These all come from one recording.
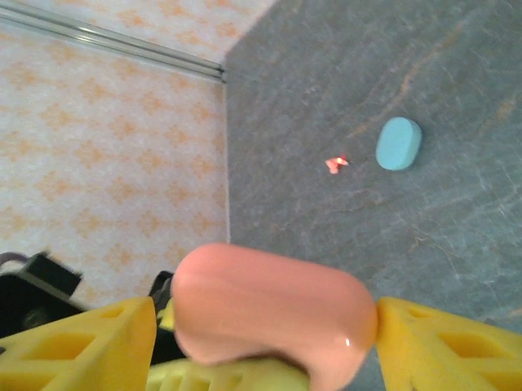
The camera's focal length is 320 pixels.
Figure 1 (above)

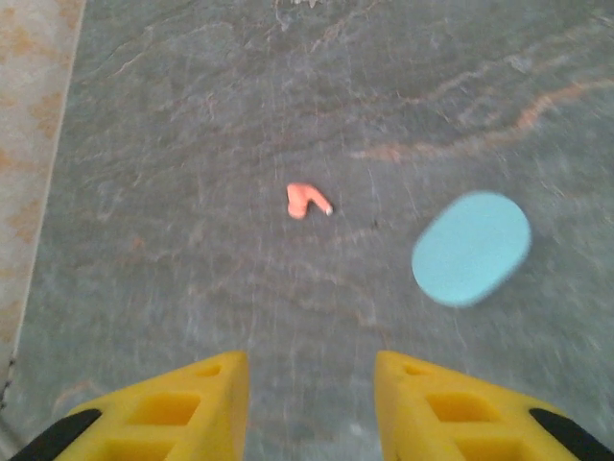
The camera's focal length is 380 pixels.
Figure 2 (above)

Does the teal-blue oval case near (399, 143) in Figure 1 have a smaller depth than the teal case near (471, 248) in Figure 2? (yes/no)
No.
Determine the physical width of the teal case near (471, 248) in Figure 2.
~0.041 m.
